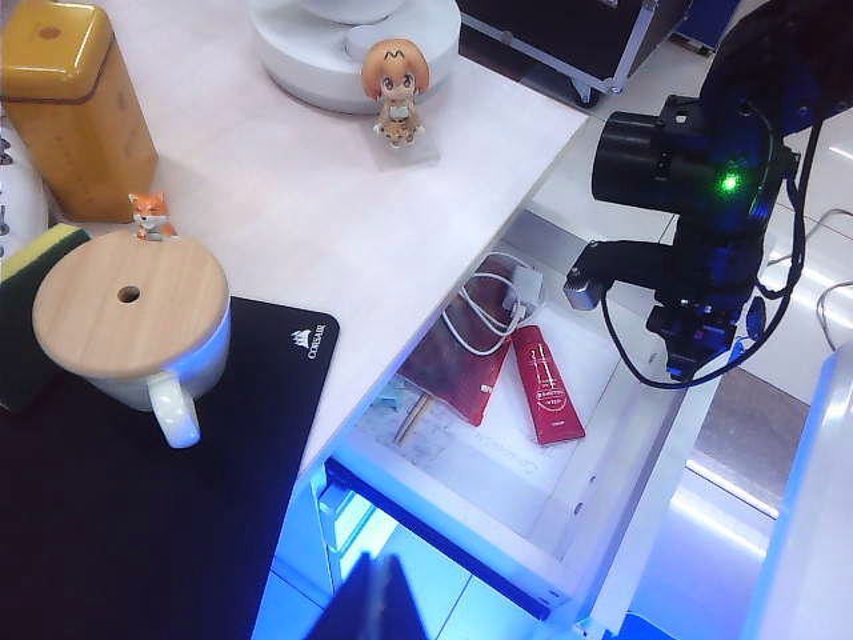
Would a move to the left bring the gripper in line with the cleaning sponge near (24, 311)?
Yes.
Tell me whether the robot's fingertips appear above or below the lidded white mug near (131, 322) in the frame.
The robot's fingertips appear below the lidded white mug near (131, 322) in the frame.
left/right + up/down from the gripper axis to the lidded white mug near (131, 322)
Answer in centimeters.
Move 16.5 centimeters to the left and 8.7 centimeters down.
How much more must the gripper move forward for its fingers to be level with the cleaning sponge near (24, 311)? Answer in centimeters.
Roughly 25.6 centimeters ahead of the tips.
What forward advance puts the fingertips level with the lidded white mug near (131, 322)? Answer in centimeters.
23.3 centimeters or so.
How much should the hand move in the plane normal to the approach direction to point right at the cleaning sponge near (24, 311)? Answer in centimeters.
To line the gripper up with the cleaning sponge near (24, 311) in its own frame, it should move 24.2 centimeters to the left and 9.2 centimeters down.
